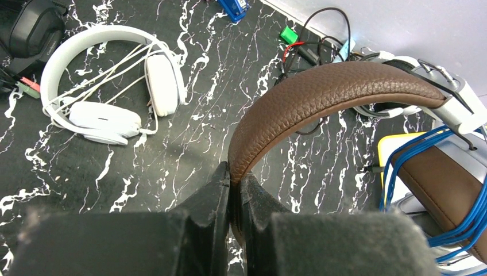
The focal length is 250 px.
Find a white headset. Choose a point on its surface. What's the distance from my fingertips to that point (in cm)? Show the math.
Where the fingertips would meet: at (235, 170), depth ≈ 14.9 cm
White headset: at (107, 123), depth ≈ 32.2 cm
Forward = object depth - fingertip depth = 32.2 - 14.9 = 17.3 cm
Right of the fingertips ≈ -17.0 cm
Down from the fingertips ≈ -3.9 cm
Total distance = sqrt(forward^2 + right^2 + down^2) = sqrt(17.3^2 + (-17.0)^2 + (-3.9)^2) = 24.6 cm
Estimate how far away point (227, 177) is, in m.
0.117
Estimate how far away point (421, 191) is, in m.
0.169
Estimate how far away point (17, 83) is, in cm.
31.6
